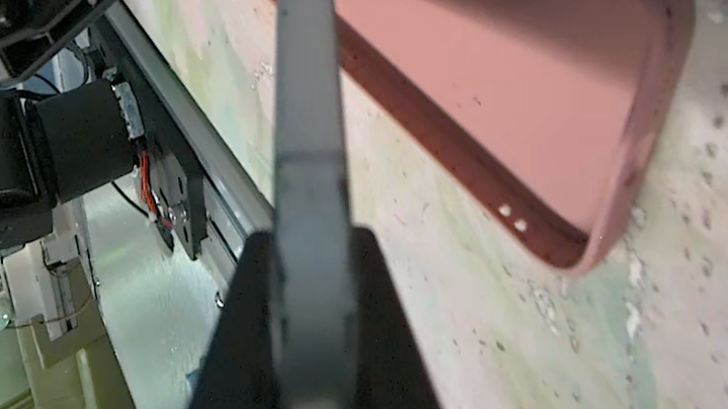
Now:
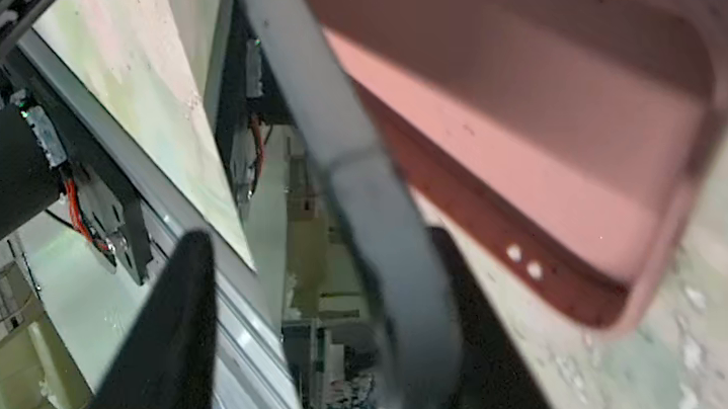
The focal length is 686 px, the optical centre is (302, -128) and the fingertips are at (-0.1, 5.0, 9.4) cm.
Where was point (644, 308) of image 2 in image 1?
[600, 251]
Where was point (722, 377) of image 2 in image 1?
[657, 290]
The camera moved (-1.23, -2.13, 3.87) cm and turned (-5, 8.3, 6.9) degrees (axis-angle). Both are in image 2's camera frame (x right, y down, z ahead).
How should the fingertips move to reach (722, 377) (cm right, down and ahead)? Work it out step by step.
Match in image 1: (657, 290)
Lens distortion: small
Corrected for the turn = (657, 290) rotated by (5, -8.3, -6.9) degrees = (565, 155)
Parallax in y = 155 - 377 = -222 px
Pixels from centre = 155 - (-128) = 283 px
Depth = (focal length * move down - pixels from centre * move ahead) / parallax = (686 * (-2.13) - 283 * 3.87) / (-222) = (-1461.18 - 1095.21) / (-222) = -2556.39 / (-222) = 11.5 cm
Right of the camera ≈ 7.0 cm
Down from the camera ≈ 7.9 cm
Offset = (right, down, depth) - fingertips = (7.0, 7.9, 11.5) - (-0.1, 5.0, 9.4) = (7.1, 2.9, 2.1) cm
Would closing now pinch that exact spot? no
